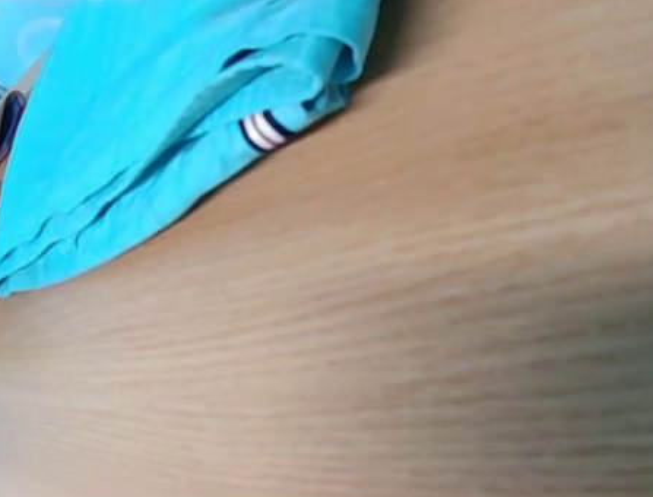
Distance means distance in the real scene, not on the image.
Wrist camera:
Prompt: Distance between the spot at 389,162 and the spot at 582,200 please
Response: approx 6.9 centimetres

Prompt: please estimate depth for the spot at 28,260
Response: Depth: 35.7 centimetres.

Prompt: The spot at 43,439 is how far from the camera?
Response: Looks like 30.8 centimetres.

Prompt: Depth-wise, the spot at 184,151 or the spot at 582,200: which comes first?
Response: Going with the spot at 582,200.

Prompt: Give me the depth of the spot at 389,162.
Response: Roughly 20.1 centimetres.

Prompt: Work out how far the spot at 197,247 is from the camera's viewpoint.
Response: Depth: 25.7 centimetres.

